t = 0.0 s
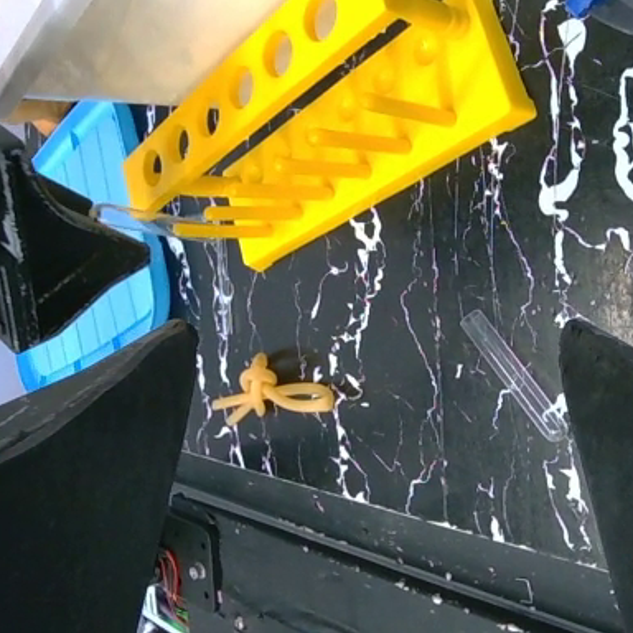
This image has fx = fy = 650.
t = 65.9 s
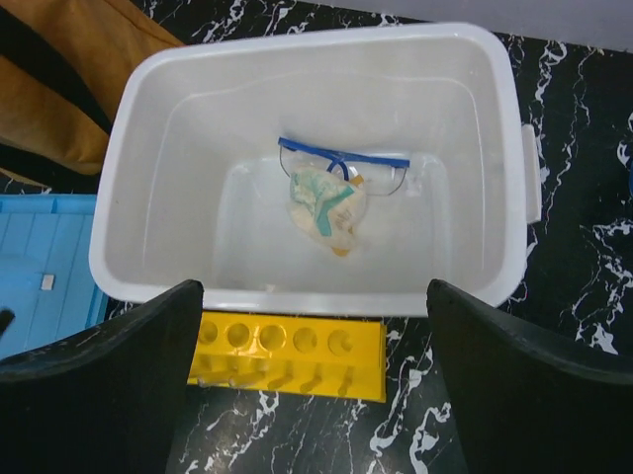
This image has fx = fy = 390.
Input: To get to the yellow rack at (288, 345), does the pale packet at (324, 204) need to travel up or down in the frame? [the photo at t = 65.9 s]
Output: down
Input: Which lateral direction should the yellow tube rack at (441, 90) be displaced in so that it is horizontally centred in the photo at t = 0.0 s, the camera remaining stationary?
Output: left
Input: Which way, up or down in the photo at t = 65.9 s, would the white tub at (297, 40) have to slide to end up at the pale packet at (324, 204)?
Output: down
